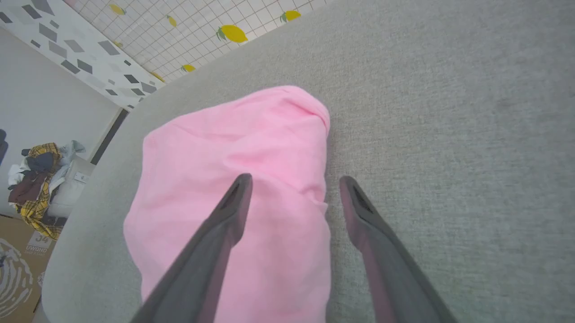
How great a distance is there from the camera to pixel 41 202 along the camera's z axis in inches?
42.85

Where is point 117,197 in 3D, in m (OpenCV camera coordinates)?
(-0.250, 0.054, 0.322)

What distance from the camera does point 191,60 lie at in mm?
1059

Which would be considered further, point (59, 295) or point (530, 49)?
point (59, 295)

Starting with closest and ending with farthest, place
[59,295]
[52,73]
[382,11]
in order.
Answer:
[382,11]
[59,295]
[52,73]

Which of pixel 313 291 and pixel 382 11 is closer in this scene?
pixel 313 291

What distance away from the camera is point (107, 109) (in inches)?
70.79

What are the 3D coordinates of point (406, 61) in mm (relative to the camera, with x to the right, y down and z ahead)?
(91, -76, 168)

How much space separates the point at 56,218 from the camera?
121.4 cm

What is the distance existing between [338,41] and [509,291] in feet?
0.757

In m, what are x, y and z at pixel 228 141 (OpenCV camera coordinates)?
(-0.040, -0.013, 0.152)

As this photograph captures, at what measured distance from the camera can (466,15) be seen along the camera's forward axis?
0.162 meters

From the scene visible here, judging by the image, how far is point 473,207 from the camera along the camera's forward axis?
0.351 feet

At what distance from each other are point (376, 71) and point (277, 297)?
0.572 ft

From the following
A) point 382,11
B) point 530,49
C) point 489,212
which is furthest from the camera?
point 382,11

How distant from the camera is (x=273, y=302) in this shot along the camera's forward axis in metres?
0.110

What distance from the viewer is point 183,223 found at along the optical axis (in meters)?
0.139

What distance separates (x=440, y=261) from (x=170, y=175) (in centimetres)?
17.4

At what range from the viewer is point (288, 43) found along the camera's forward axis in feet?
0.945

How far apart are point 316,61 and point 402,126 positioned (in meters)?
0.126

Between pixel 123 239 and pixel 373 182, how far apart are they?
0.950 ft
